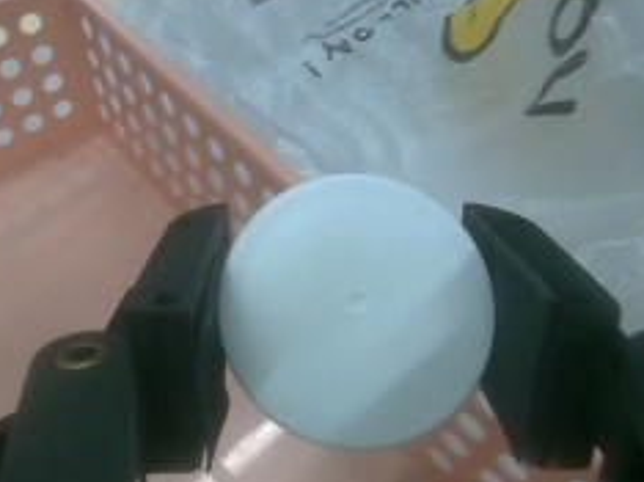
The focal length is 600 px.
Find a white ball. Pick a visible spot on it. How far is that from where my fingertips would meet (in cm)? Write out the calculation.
Where the fingertips would meet: pixel (340, 255), depth ≈ 11.4 cm
White ball: pixel (356, 287), depth ≈ 7.5 cm
Ahead = object depth - fingertip depth = 7.5 - 11.4 = -3.9 cm
Right of the fingertips ≈ -0.1 cm
Down from the fingertips ≈ 0.2 cm
Straight-line distance = sqrt(ahead^2 + right^2 + down^2) = sqrt((-3.9)^2 + (-0.1)^2 + 0.2^2) = 3.9 cm
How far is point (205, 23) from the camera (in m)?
0.300
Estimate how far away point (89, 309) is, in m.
0.245
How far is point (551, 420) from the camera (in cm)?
6.9
